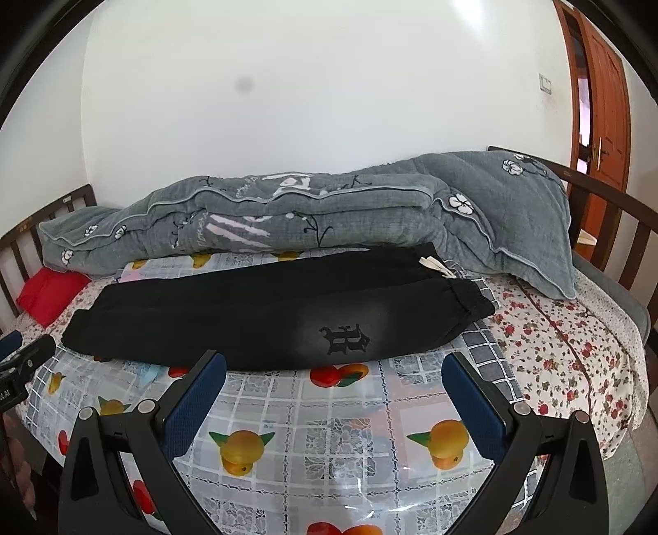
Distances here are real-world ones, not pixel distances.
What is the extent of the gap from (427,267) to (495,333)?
0.198 meters

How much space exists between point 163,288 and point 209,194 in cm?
27.1

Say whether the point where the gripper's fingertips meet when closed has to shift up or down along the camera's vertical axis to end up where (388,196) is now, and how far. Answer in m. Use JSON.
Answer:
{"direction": "up", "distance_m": 0.223}

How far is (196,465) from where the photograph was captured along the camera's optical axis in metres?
0.211

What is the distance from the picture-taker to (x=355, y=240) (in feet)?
1.936

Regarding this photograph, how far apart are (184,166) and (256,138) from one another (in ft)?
1.017

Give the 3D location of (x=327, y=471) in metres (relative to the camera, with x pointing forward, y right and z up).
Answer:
(0.219, -0.006, -0.207)

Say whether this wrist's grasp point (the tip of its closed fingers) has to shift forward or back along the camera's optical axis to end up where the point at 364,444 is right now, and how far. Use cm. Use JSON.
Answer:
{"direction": "forward", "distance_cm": 11.3}

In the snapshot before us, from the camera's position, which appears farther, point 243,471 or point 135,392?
point 135,392

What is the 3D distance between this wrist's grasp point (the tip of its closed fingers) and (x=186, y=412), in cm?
8.1

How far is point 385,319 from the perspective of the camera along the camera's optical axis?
0.382 metres

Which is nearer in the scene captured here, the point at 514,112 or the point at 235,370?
the point at 235,370

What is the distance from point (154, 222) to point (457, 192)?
2.910 ft

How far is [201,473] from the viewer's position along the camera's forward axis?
205mm

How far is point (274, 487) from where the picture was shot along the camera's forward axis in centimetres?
20.3

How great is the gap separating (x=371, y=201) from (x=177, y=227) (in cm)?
54.1

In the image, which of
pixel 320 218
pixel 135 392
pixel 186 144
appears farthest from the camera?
pixel 186 144

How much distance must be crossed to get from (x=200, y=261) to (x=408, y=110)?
0.786m

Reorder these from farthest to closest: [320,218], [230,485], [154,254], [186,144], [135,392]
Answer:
[186,144] > [154,254] > [320,218] > [135,392] > [230,485]

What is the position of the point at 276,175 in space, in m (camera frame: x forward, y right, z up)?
(0.684, -0.168, 0.306)

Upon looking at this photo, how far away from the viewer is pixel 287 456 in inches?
9.22

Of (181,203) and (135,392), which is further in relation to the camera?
(181,203)

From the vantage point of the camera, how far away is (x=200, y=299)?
48.7cm

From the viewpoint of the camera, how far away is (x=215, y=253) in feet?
2.051

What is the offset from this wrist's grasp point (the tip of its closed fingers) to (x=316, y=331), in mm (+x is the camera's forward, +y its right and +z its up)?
(244, -27, -39)

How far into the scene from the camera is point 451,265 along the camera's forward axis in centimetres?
54.4

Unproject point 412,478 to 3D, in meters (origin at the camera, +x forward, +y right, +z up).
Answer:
(0.204, 0.086, -0.215)
